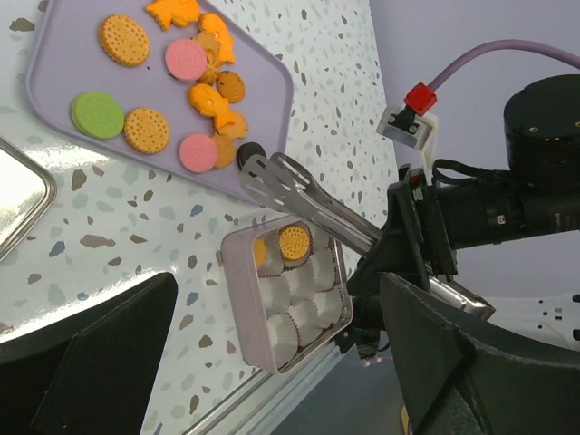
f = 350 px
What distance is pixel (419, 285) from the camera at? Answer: Approx. 0.305 m.
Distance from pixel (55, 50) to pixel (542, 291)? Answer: Approx. 0.911 m.
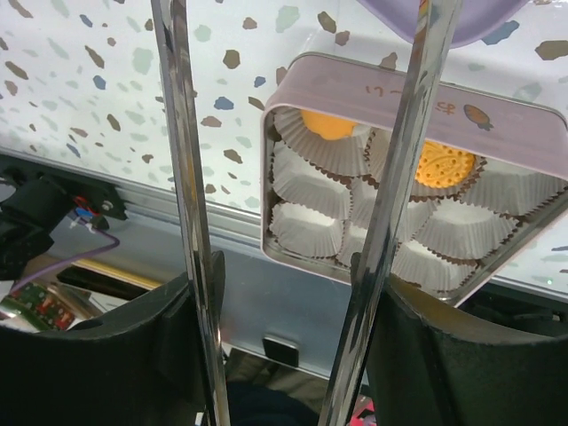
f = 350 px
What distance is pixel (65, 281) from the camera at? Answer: Approx. 0.671 m.
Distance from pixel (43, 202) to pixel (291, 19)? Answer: Approx. 0.397 m.
